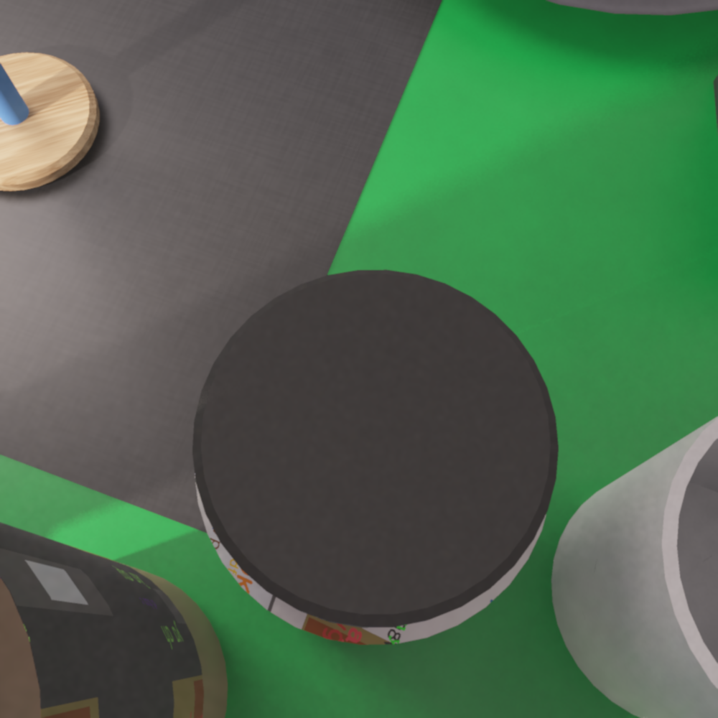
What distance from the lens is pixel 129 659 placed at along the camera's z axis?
0.469 ft

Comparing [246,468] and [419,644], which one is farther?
[419,644]

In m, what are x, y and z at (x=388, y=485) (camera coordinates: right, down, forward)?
(0.006, 0.023, 0.146)

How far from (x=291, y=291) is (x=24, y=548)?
0.224 feet

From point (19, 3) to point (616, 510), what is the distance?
0.997ft

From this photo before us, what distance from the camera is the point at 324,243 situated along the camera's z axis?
289 millimetres

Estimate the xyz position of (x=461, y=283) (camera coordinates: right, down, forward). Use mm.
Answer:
(37, -27, 285)

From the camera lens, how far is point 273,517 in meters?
0.144

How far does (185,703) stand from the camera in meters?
0.180

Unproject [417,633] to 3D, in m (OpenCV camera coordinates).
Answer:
(0.012, 0.054, 0.155)

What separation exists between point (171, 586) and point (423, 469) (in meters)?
0.119

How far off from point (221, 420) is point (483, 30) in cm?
23.9

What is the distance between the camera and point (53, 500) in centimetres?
25.8

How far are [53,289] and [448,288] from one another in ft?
0.580

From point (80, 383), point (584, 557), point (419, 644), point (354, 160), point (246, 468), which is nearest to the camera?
point (246, 468)

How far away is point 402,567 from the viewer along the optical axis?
0.141 metres

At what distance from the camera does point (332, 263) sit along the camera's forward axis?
287 millimetres

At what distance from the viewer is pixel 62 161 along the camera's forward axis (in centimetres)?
29.3

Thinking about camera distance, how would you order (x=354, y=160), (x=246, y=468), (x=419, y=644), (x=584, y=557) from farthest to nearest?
(x=354, y=160) → (x=419, y=644) → (x=584, y=557) → (x=246, y=468)

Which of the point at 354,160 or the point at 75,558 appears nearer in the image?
the point at 75,558

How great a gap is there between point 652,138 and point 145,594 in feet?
0.810

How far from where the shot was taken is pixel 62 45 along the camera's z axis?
0.319 m
